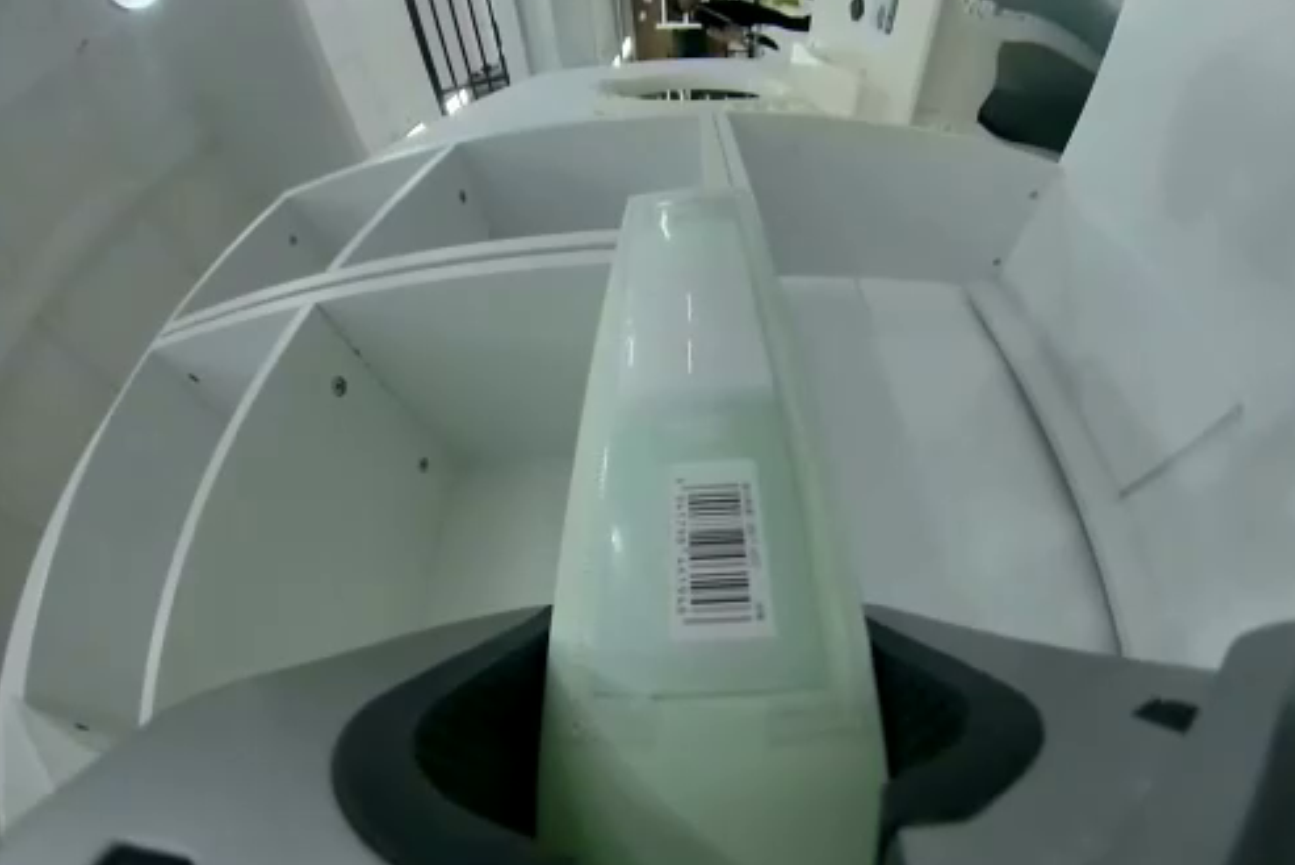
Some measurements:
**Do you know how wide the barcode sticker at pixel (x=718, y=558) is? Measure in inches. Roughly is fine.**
Best guess: 1 inch.

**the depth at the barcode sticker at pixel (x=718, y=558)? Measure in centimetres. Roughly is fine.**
9 centimetres or so.

